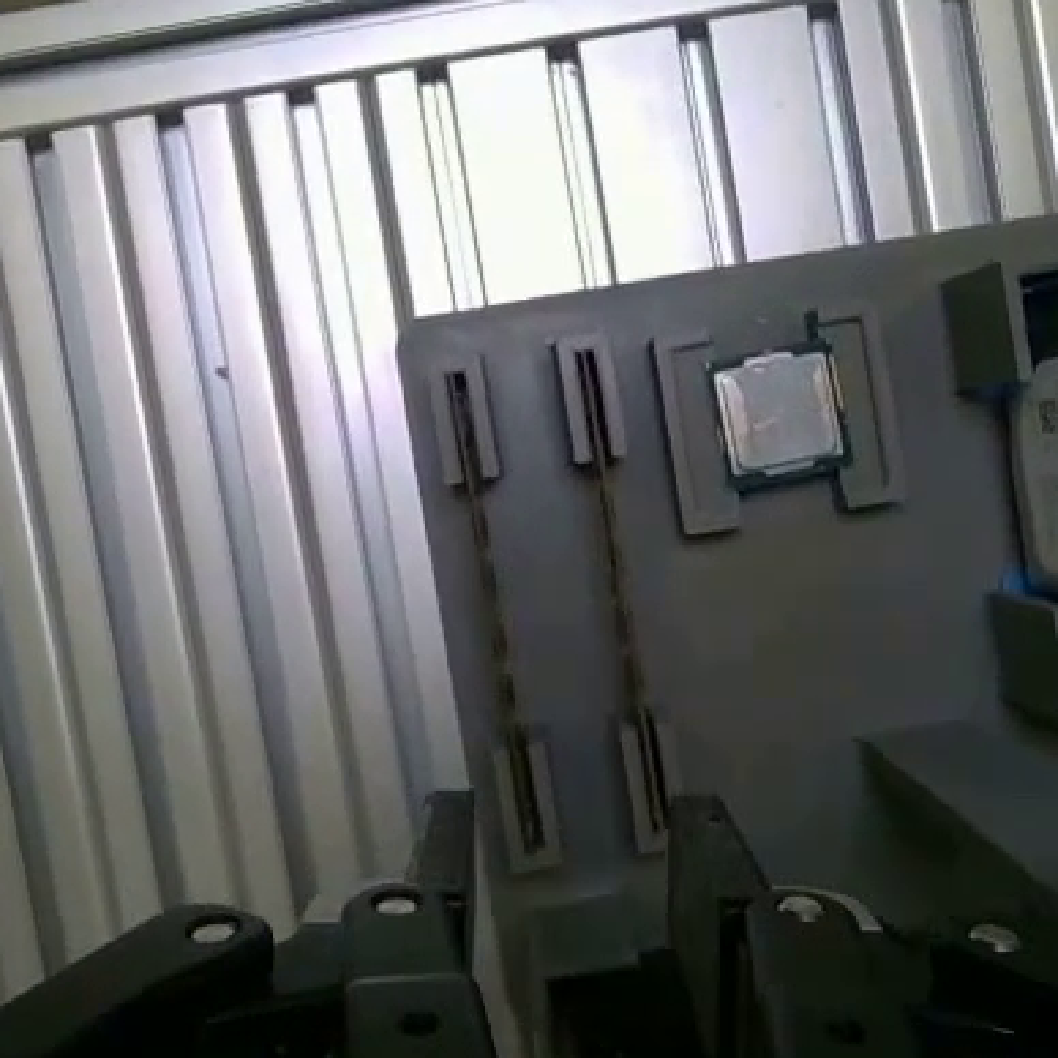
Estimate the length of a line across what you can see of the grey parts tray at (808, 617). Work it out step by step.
Real size ≈ 16.9 cm
Opposite edges: (449, 646), (1014, 556)
Size in pixels = √((1014 - 449)² + (646 - 556)²) = 572 px
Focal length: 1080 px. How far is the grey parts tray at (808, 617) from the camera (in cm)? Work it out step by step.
Depth = focal length × real size / size in pixels = 1080 × 16.9 / 572 = 31.9 cm
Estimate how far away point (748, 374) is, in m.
0.304
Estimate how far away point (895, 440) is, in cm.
30.8
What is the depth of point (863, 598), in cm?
31.7
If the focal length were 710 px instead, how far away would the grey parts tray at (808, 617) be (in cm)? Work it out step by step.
Depth = focal length × real size / size in pixels = 710 × 16.9 / 572 = 21.0 cm
